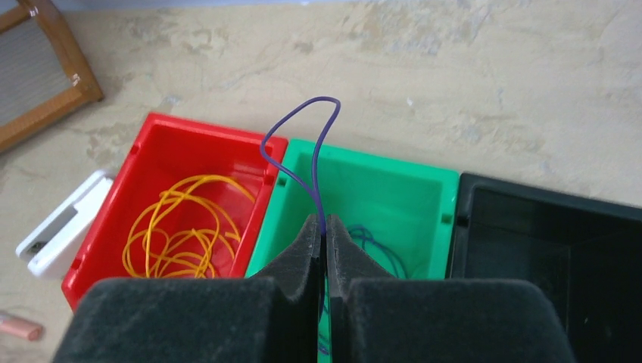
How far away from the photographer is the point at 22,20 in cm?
41.0

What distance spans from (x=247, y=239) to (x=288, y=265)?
13.7 cm

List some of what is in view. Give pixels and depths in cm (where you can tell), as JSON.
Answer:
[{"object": "purple cable", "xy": [291, 147]}, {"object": "green bin", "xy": [379, 197], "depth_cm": 26.2}, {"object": "black bin", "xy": [545, 250], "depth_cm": 26.5}]

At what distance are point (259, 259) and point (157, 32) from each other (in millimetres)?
345

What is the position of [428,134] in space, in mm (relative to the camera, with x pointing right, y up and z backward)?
(98, 50, -318)

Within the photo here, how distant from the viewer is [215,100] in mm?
356

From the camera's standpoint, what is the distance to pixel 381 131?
0.323m

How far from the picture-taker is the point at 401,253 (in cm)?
27.4

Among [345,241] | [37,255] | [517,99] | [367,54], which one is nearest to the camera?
[345,241]

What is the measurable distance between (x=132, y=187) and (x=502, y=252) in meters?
0.297

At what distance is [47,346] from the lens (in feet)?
0.924

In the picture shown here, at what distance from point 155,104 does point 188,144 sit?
0.138m

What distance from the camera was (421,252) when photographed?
23.8 cm

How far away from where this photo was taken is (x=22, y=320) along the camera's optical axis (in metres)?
0.289

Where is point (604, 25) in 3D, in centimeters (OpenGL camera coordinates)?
(29.2, 17.0, -34.2)

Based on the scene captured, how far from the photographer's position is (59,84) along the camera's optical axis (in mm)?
366

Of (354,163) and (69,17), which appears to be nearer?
(354,163)

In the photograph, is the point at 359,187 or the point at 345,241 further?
the point at 359,187
